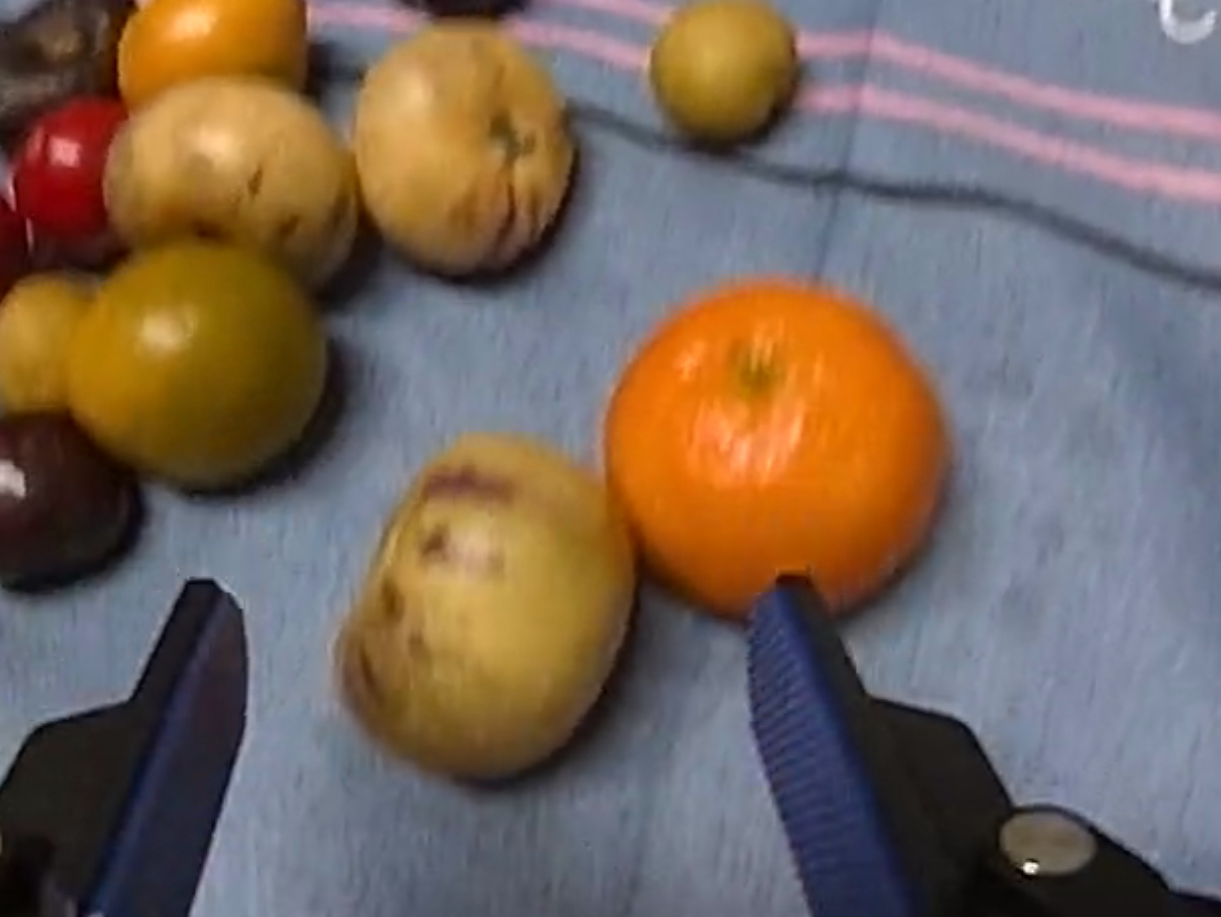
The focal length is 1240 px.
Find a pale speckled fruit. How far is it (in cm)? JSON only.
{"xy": [486, 603], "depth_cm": 13.9}
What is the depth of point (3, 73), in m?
0.258
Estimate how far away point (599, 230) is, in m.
0.219
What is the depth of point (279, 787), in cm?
16.8
